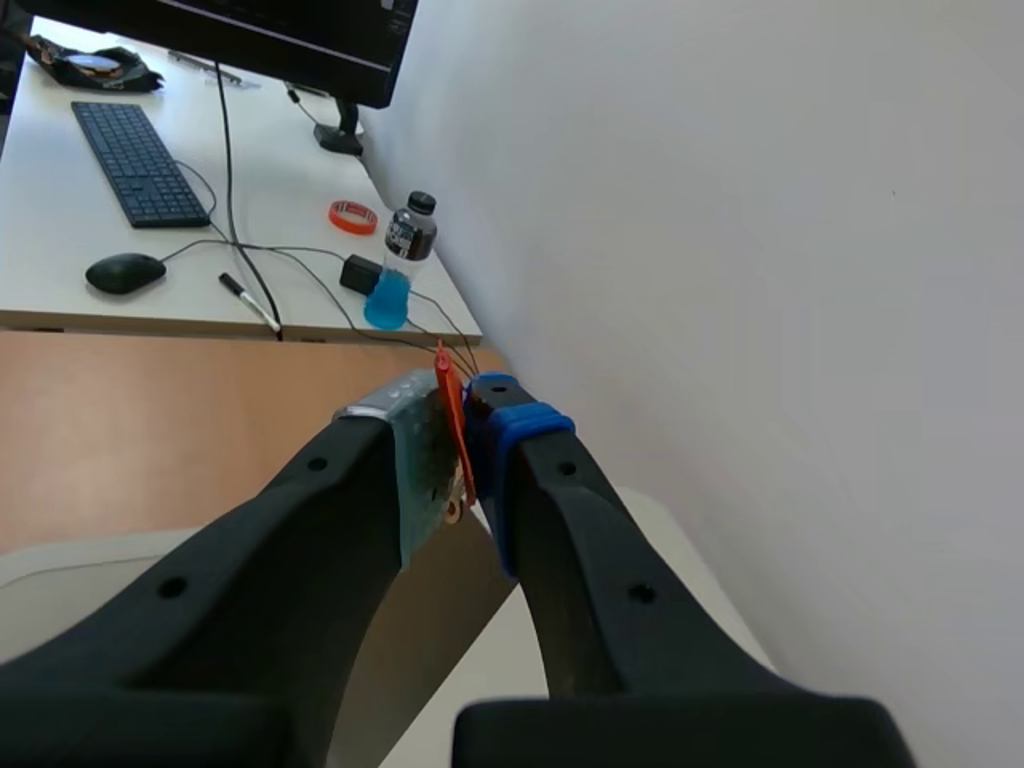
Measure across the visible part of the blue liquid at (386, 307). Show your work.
Real span ≈ 9.2 cm
Opposite edges: (384, 329), (390, 271)
Span in pixels = √((390 - 384)² + (329 - 271)²) = 58 px
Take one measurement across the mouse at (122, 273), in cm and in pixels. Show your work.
Real span ≈ 9.8 cm
Opposite edges: (88, 282), (163, 264)
Span in pixels = √((163 - 88)² + (282 - 264)²) = 77 px
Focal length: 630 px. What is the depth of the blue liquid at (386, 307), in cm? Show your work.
Distance = focal length × real span / span in pixels = 630 × 9.2 / 58 = 99.9 cm
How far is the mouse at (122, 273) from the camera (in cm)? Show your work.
Distance = focal length × real span / span in pixels = 630 × 9.8 / 77 = 80.2 cm
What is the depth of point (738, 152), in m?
0.69
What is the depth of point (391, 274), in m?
0.98
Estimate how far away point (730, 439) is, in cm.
69.9
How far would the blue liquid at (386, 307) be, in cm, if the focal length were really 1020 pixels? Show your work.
Distance = focal length × real span / span in pixels = 1020 × 9.2 / 58 = 161.8 cm
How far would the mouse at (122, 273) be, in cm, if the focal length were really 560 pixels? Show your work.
Distance = focal length × real span / span in pixels = 560 × 9.8 / 77 = 71.3 cm
